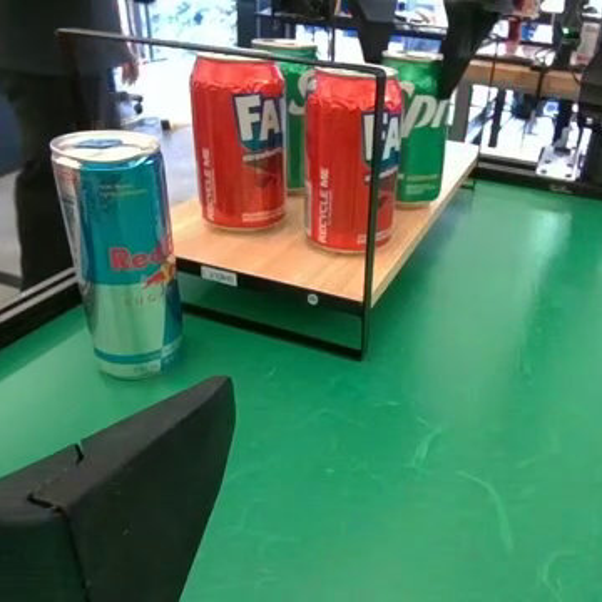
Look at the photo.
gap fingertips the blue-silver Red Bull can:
9 inches.
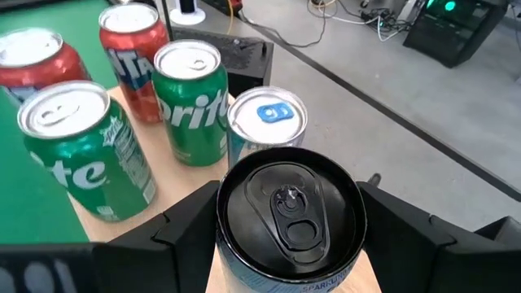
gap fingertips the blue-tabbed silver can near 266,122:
3 inches.
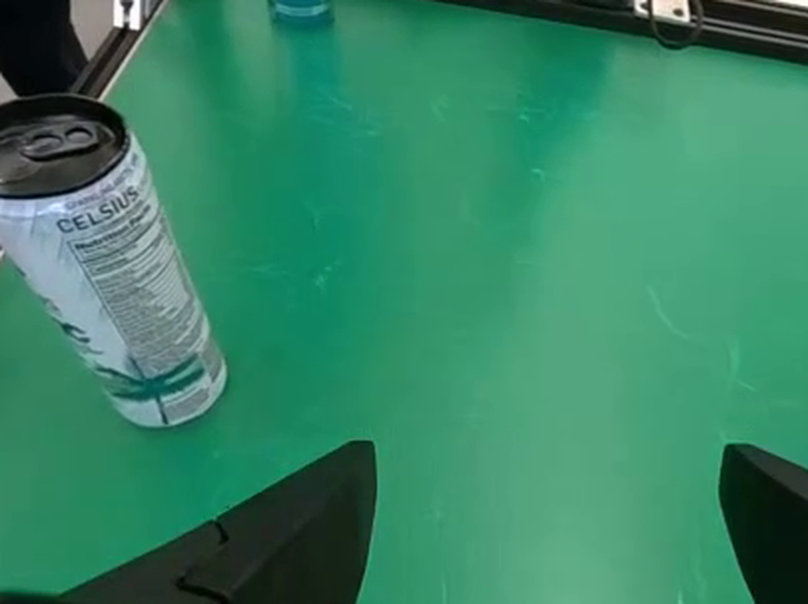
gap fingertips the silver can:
8 inches.
